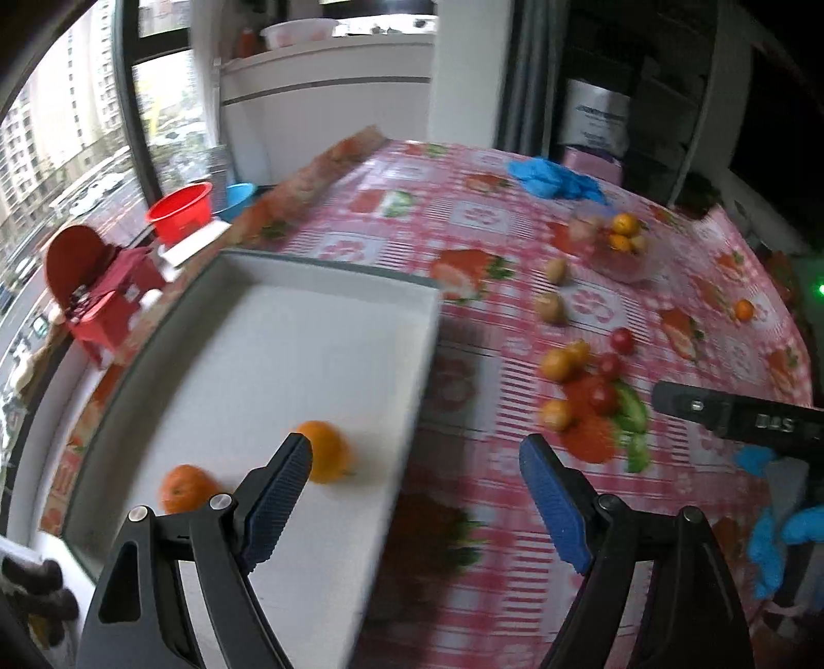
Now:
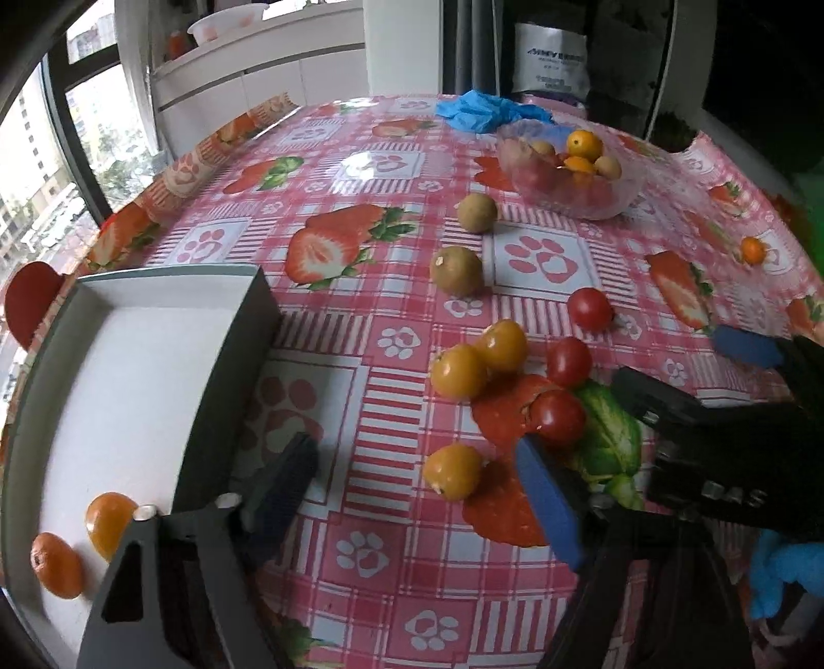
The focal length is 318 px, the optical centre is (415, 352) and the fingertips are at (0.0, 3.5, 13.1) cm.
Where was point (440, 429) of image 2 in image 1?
[545, 395]
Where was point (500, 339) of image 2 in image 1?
[579, 349]
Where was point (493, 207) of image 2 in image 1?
[565, 267]
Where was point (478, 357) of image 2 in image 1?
[569, 357]
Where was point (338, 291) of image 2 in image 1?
[474, 308]
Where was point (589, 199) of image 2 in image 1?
[624, 268]
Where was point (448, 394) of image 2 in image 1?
[551, 376]
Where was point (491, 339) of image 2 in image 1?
[572, 349]
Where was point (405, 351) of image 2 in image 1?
[521, 350]
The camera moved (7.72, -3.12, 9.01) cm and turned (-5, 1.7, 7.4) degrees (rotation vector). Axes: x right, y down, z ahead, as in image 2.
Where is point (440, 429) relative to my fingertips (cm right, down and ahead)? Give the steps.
Match in image 1: (545, 395)
Lens distortion: too large to triangulate
Estimated depth ≈ 12.7 cm
Right of the camera = (x − centre x) × depth / focal length = (440 − 415) × 12.7 / 318 = 1.0 cm
Down from the camera = (y − centre y) × depth / focal length = (429 − 352) × 12.7 / 318 = 3.1 cm
Offset = (right, down, depth) − fingertips = (1.0, 3.1, 12.7) − (0.0, 3.5, 13.1) = (1.0, -0.4, -0.4) cm
Would the fingertips close on that exact spot? yes
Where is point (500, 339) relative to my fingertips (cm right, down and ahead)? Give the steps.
Match in image 1: (579, 349)
Lens distortion: too large to triangulate
Estimated depth ≈ 12.7 cm
Right of the camera = (x − centre x) × depth / focal length = (500 − 415) × 12.7 / 318 = 3.4 cm
Down from the camera = (y − centre y) × depth / focal length = (339 − 352) × 12.7 / 318 = -0.5 cm
Offset = (right, down, depth) − fingertips = (3.4, -0.5, 12.7) − (0.0, 3.5, 13.1) = (3.4, -4.0, -0.4) cm
Would the fingertips close on that exact spot? no
